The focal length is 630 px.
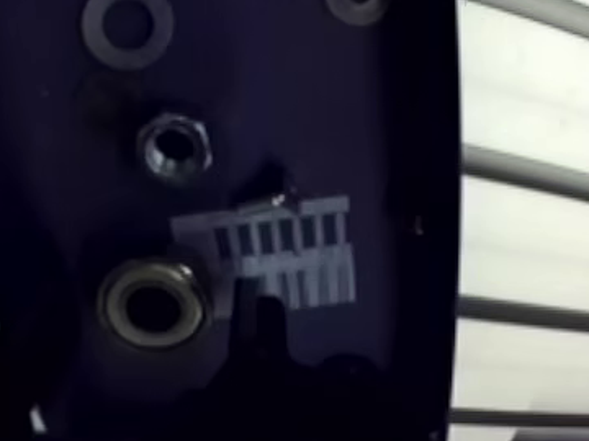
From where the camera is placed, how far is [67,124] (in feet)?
0.519

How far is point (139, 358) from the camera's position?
0.633 ft

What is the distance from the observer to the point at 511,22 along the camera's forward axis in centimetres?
16.1

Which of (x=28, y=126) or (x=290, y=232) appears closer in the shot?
(x=28, y=126)

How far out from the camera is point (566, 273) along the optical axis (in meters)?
0.200

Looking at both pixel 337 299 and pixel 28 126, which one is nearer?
pixel 28 126

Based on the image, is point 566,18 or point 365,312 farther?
point 365,312

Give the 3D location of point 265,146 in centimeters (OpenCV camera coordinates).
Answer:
(-0.8, -2.0, 16.5)

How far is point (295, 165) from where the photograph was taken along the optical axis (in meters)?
0.169

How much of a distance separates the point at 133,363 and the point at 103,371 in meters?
0.011

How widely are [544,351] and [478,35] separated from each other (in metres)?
0.120

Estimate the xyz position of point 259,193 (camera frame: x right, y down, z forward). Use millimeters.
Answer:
(-10, -7, 171)

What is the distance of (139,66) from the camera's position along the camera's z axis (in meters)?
0.150

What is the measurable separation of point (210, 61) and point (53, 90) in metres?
0.042

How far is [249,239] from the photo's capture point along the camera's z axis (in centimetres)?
17.8

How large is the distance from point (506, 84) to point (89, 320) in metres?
0.143

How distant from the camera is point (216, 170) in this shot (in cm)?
16.7

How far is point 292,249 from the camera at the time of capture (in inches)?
7.07

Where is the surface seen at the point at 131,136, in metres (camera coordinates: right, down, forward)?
(-0.043, -0.022, 0.161)

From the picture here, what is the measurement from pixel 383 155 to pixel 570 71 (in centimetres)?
6.3

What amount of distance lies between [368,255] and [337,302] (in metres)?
0.018
